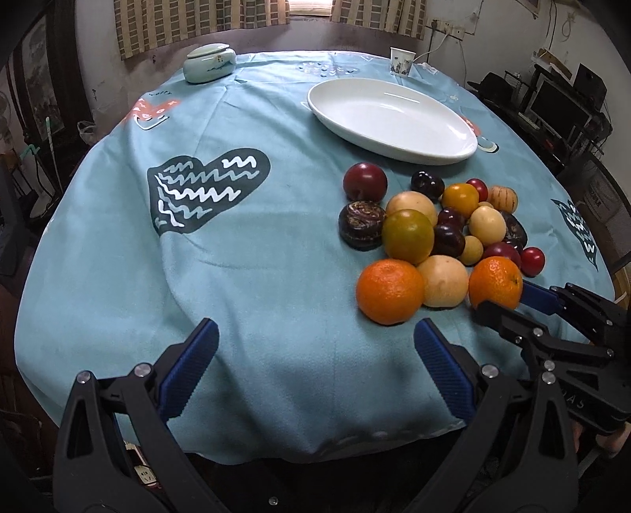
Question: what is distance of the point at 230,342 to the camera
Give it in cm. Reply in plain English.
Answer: Somewhere near 13 cm.

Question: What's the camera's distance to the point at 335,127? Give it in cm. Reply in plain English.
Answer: About 24 cm.

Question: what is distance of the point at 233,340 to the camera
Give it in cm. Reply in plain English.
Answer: 14 cm, roughly.

